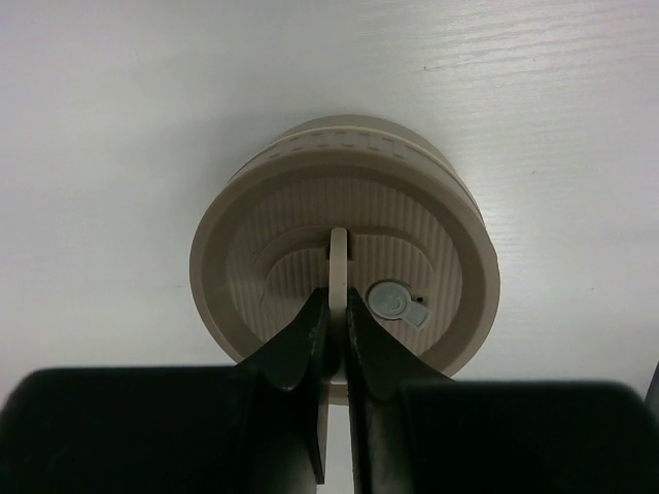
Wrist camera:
The round ribbed lid at x=443, y=238 left of the gripper? Answer yes or no.
Answer: No
Depth to the round ribbed lid at x=443, y=238, please. A rough figure will do. Spell it out.
Answer: Five inches
Quick one: is the small grey round plug at x=388, y=301 leftward of the tool tip? Answer yes or no.
Answer: No
